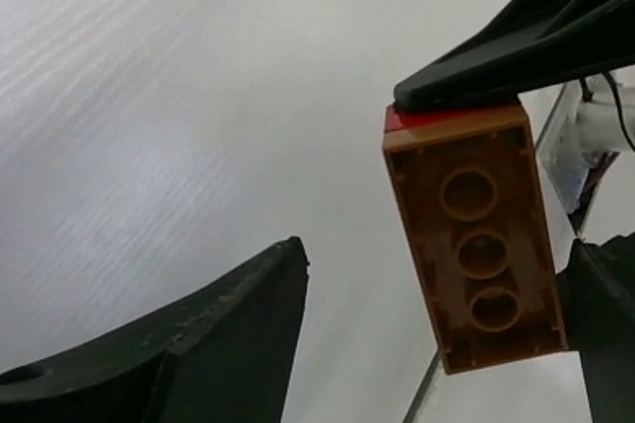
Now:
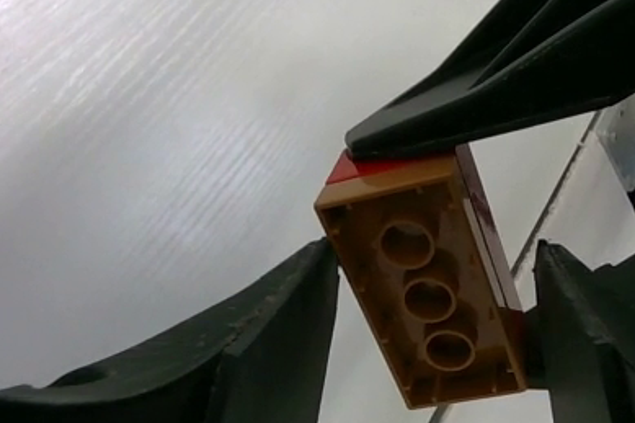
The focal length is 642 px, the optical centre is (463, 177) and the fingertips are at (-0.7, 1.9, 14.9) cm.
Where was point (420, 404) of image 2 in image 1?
[458, 367]
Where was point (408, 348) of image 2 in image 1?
[444, 316]
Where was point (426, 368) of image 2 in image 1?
[467, 330]
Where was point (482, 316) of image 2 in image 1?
[528, 276]
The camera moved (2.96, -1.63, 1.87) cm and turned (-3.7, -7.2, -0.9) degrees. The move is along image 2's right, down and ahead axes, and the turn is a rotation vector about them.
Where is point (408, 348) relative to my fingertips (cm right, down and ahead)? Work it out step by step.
In image 1: (444, 316)
Lens distortion: small
Corrected for the turn = (444, 316) rotated by (3.7, 7.2, 0.9) degrees = (523, 274)
Shift in x = 523 - 408 = 115 px
Pixels from centre = 523 - 463 = 60 px
Depth = (focal length * move right - pixels from centre * move ahead) / shift = (642 * 2.96 - 60 * 1.87) / 115 = (1900.32 - 112.2) / 115 = 1788.12 / 115 = 15.5 cm
Right of the camera = (x - centre x) * depth / focal length = (408 - 463) * 15.5 / 642 = -1.3 cm
Down from the camera = (y - centre y) * depth / focal length = (348 - 177) * 15.5 / 642 = 4.1 cm
Offset = (right, down, depth) - fingertips = (-1.3, 4.1, 15.5) - (-0.7, 1.9, 14.9) = (-0.6, 2.2, 0.6) cm
If I closed now, would that point be between the fingertips? no
